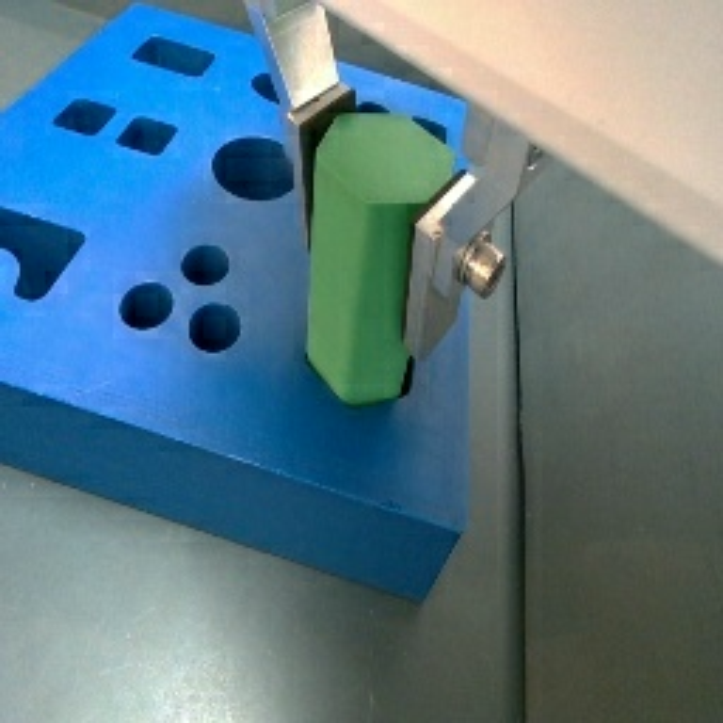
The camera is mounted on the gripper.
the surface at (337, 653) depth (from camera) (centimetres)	16
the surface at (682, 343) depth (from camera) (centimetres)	18
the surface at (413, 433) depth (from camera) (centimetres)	15
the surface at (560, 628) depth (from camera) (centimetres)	16
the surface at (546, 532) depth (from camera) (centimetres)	18
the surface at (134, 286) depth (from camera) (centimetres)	16
